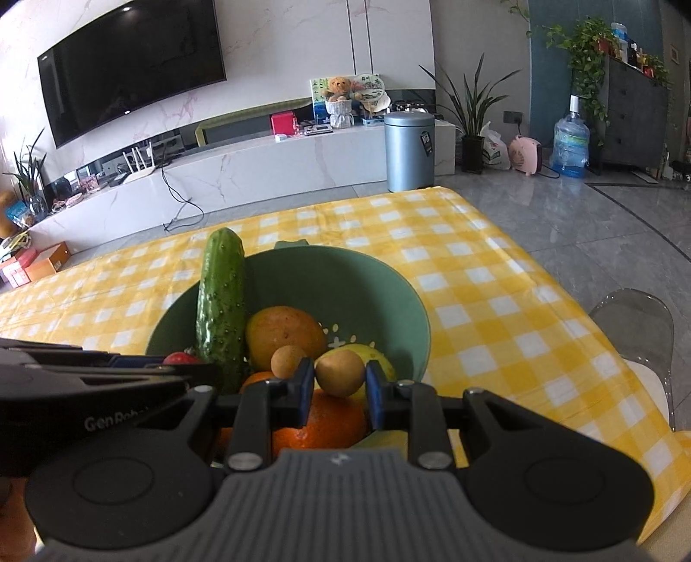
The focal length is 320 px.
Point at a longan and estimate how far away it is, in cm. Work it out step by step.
Location: (340, 373)
Edge pixels: (335, 349), (347, 397)
Span in the image = sqrt((347 - 335)^2 + (397 - 349)^2) = 49 px
Physical span ≈ 2.2 cm
Distance = focal length * physical span / span in the image = 320 * 2.2 / 49 = 14.4 cm
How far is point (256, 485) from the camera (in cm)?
4.8
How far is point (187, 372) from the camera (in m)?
0.14
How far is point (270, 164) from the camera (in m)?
1.55
